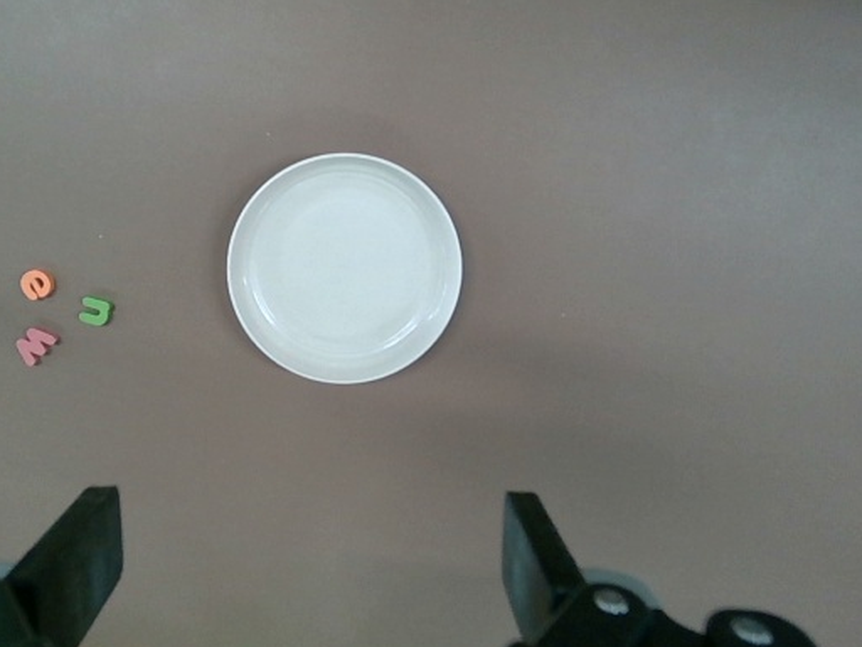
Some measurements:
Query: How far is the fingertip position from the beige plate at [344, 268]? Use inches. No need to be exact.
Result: Something like 16 in.
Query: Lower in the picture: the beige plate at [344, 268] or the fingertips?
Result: In the picture, the fingertips appear lower than the beige plate at [344, 268].
